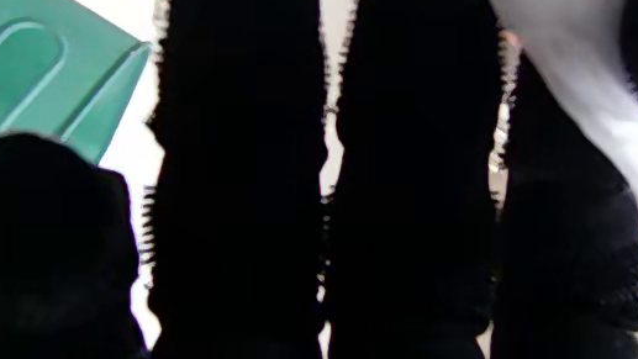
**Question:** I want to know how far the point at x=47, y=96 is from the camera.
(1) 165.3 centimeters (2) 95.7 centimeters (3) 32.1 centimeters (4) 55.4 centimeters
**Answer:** 3

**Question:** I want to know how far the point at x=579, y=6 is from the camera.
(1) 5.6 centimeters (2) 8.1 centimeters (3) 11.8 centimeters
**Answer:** 2

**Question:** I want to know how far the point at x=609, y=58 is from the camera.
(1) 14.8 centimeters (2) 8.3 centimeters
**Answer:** 2

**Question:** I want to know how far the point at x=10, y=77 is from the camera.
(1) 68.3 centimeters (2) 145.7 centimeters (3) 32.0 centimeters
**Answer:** 3

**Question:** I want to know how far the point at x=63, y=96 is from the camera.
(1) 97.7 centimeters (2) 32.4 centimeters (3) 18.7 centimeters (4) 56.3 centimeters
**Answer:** 2

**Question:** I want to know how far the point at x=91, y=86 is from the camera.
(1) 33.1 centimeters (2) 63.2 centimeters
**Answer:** 1

